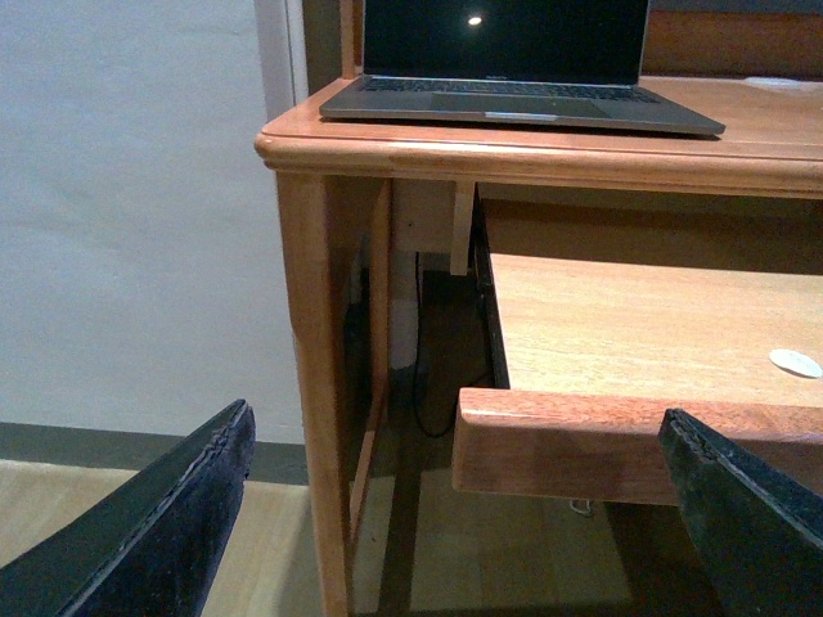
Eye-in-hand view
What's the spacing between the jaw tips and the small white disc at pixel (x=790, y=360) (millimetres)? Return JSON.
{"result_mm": 269}
